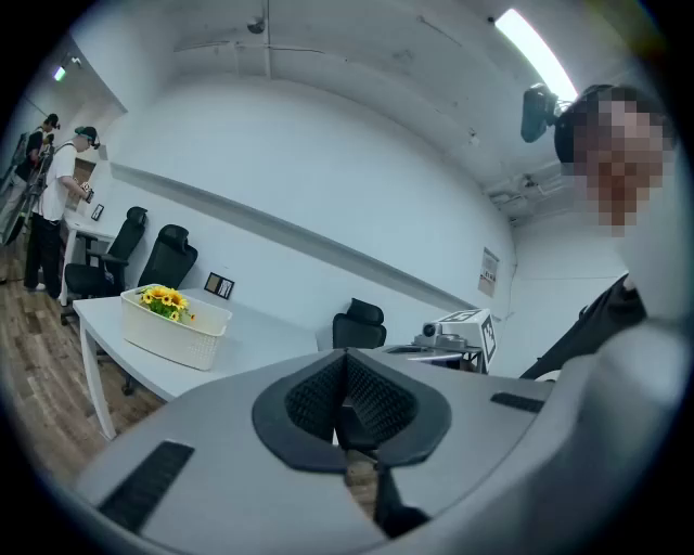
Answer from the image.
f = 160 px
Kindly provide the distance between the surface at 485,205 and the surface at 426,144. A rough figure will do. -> Roughly 1.1 m.
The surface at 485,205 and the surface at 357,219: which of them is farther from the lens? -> The surface at 485,205 is more distant.
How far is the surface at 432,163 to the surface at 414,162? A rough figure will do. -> Around 0.3 m, point to point.
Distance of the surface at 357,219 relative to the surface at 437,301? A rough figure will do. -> Roughly 1.2 m in a straight line.
